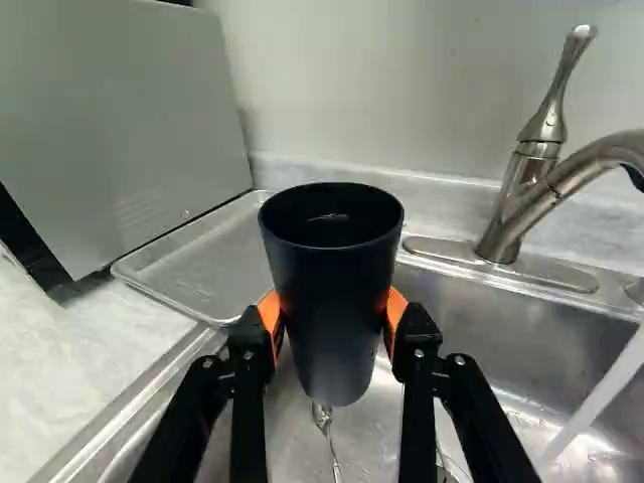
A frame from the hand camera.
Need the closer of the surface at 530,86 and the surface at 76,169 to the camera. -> The surface at 76,169
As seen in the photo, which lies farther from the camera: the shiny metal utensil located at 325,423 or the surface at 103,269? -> The shiny metal utensil located at 325,423
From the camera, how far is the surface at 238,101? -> 51.8cm
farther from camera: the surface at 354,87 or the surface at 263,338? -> The surface at 354,87
